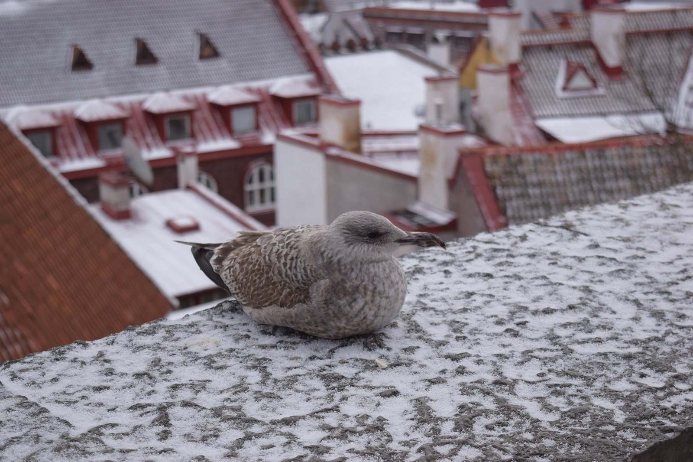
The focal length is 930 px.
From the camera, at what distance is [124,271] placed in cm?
1197

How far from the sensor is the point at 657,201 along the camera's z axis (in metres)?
4.34

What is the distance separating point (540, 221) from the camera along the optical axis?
13.7 feet

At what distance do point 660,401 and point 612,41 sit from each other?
934 inches

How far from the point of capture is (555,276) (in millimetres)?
3545

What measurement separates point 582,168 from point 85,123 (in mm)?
16332

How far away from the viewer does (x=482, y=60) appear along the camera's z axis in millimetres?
28547

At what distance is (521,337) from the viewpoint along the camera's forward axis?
306 cm

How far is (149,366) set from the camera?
9.50 ft

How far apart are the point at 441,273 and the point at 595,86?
21.7 m

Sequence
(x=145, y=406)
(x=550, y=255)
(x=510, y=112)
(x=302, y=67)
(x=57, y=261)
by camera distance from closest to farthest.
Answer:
(x=145, y=406)
(x=550, y=255)
(x=57, y=261)
(x=510, y=112)
(x=302, y=67)

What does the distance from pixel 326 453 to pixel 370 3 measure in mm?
48195

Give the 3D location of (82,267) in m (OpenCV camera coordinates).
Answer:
(-3.24, 0.44, 11.37)

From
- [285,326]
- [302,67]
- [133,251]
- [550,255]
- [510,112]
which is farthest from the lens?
[302,67]

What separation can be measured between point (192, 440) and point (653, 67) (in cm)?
2437

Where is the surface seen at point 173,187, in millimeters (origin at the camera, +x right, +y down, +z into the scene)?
(-5009, -1257, 26734)

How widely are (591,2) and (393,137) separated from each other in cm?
1921

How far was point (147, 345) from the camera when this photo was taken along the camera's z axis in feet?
10.0

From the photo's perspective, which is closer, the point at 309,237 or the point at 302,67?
the point at 309,237

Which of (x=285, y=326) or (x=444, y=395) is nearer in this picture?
(x=444, y=395)

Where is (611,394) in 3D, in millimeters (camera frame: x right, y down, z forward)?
(756, 465, 2643)

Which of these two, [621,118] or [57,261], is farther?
[621,118]

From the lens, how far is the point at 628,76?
24328mm
